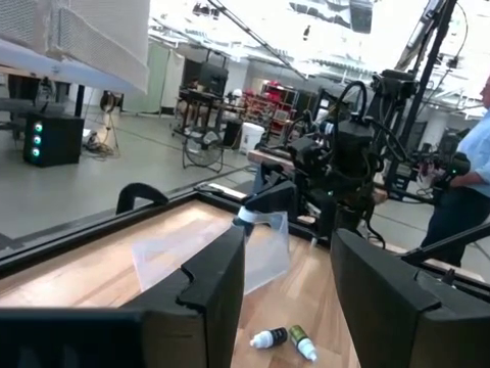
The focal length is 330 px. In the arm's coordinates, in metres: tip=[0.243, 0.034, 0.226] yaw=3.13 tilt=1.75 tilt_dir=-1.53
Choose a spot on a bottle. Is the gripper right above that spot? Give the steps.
Bottle: at (273, 337)
Going straight down, the gripper lands: below the image
Offset right in the image ~ 0.058 m
Offset up in the image ~ 0.268 m
Image right, in the arm's axes = (cos(yaw), sin(yaw)) = (cos(3.13), sin(3.13)) = (-1.000, 0.012)
Image up, in the arm's axes = (-sin(yaw), cos(yaw)) = (-0.012, -1.000)
Move = offset right * image right + offset up * image up = 0.058 * (-1.000, 0.012) + 0.268 * (-0.012, -1.000) = (-0.061, -0.267) m
Target = tip + move = (0.243, 0.034) + (-0.061, -0.267) = (0.182, -0.233) m
Length of the move = sqrt((-0.061)**2 + (-0.267)**2) = 0.274 m
Lined up (within 0.02 m)? 0.274 >= 0.02, so no
